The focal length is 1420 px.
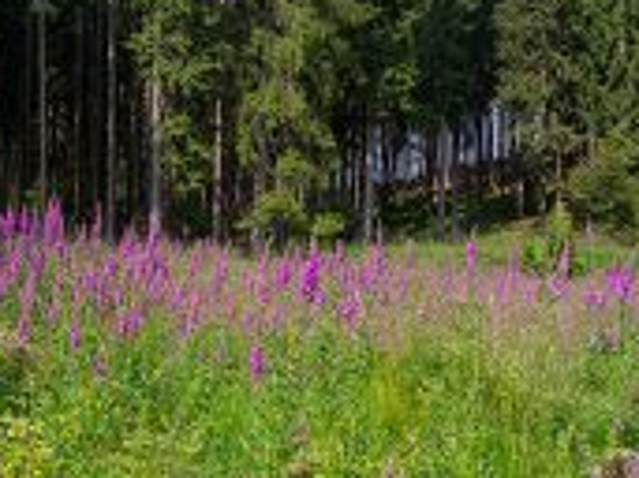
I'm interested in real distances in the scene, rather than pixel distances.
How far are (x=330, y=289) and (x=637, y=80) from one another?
43.1m

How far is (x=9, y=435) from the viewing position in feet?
20.2

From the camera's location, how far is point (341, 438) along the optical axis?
6.53 m

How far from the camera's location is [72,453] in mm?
6028

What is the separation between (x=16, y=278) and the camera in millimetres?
9247

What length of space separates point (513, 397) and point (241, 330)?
173cm

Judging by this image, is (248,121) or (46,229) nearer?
(46,229)

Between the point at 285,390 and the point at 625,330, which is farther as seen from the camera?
the point at 625,330

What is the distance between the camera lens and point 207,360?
7.93m

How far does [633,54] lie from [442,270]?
1632 inches

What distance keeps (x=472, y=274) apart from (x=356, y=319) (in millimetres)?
2604

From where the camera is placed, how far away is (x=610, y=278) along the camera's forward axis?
10635 mm

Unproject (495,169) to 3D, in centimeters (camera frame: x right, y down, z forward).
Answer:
(922, -367, 7690)

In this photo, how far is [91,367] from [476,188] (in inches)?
2657

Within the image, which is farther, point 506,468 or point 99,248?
point 99,248

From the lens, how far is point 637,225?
48294mm

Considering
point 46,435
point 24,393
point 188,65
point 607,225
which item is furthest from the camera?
point 607,225

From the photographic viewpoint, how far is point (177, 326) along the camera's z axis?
8.38 metres

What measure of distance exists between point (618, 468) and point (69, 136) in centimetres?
5002

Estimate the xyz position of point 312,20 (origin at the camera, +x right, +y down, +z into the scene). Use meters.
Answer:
(-0.23, -5.48, 35.80)

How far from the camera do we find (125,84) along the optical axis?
175 ft

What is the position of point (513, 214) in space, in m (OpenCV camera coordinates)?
(8.34, -1.05, 62.85)

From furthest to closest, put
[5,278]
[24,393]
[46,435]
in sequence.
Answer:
1. [5,278]
2. [24,393]
3. [46,435]
